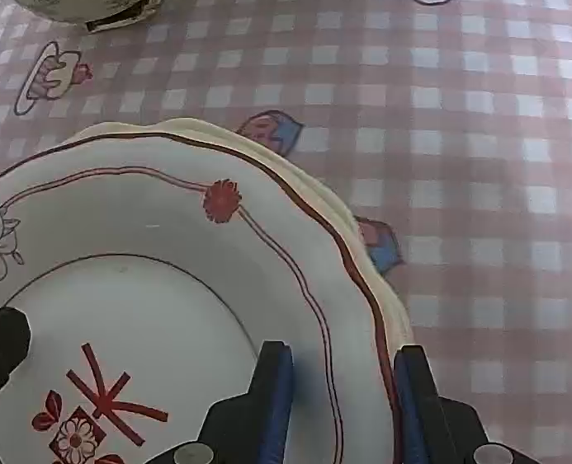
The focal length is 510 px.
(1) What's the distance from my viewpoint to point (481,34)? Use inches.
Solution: About 8.8 in
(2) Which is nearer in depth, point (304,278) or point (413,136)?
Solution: Point (304,278)
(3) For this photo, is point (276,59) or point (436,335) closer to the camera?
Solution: Point (436,335)
